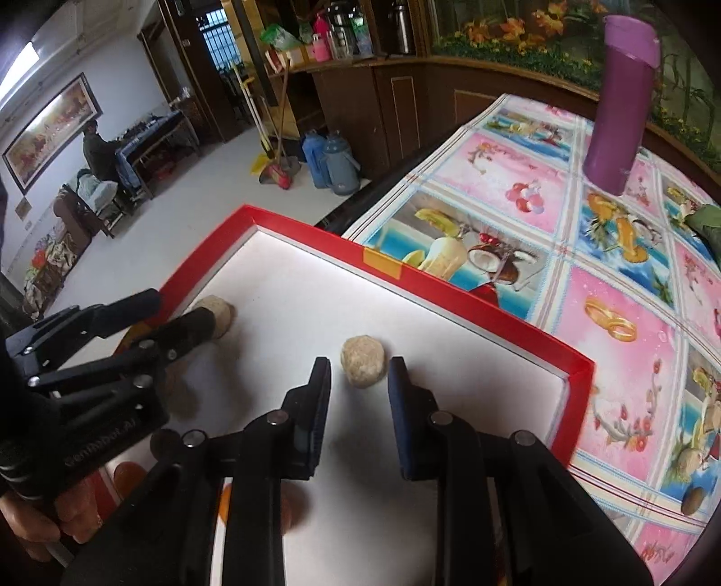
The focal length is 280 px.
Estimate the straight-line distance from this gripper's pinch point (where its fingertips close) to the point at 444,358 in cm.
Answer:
4.8

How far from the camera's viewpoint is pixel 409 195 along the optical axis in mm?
221

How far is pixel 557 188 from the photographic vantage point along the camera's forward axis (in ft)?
0.706

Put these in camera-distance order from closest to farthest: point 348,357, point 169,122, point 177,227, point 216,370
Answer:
1. point 348,357
2. point 216,370
3. point 177,227
4. point 169,122

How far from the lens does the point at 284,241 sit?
0.205m

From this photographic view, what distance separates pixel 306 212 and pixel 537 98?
132.6 cm

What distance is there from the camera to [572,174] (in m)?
0.226

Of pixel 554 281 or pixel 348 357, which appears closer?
pixel 348 357

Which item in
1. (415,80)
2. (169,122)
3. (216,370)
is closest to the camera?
(216,370)

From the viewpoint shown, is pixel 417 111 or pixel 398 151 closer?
pixel 417 111

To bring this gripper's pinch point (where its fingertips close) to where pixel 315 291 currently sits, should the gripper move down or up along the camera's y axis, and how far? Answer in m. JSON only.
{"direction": "up", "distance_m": 0.040}

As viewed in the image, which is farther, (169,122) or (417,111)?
(169,122)

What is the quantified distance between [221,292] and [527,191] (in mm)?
284

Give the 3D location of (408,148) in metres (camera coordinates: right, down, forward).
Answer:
(0.271, -0.783, 1.300)

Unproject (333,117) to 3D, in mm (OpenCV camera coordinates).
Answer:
(-132, -1011, 1325)

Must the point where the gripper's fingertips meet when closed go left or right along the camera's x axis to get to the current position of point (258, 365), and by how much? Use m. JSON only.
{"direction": "left", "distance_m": 0.059}

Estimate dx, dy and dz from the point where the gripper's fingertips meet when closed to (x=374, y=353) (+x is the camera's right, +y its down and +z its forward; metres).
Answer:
(0.008, -0.009, 0.006)

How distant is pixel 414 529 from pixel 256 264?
0.654 ft

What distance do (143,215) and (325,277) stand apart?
3.149 m

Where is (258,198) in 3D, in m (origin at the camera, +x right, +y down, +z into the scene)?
(-0.674, -0.682, 1.738)

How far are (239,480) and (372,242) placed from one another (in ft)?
0.570

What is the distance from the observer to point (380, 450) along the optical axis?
0.121m

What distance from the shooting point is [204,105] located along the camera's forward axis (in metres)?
2.354

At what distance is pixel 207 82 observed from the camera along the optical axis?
7.059ft

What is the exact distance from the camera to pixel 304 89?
4.837 feet

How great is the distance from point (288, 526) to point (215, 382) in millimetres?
97

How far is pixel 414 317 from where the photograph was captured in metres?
0.158
